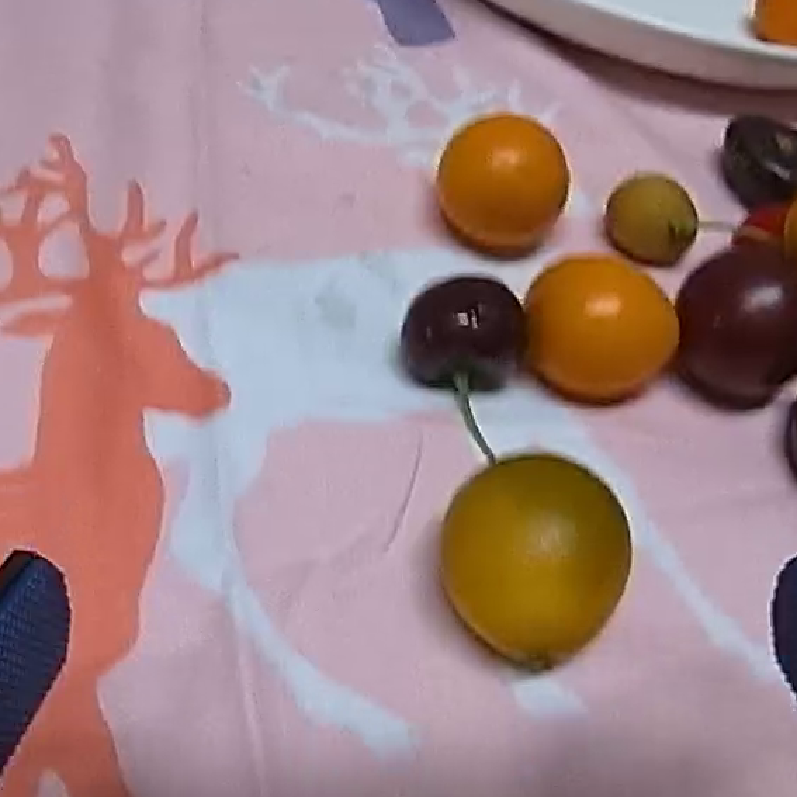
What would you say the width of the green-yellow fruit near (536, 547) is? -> 0.038 m.
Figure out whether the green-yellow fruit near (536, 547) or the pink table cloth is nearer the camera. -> The green-yellow fruit.
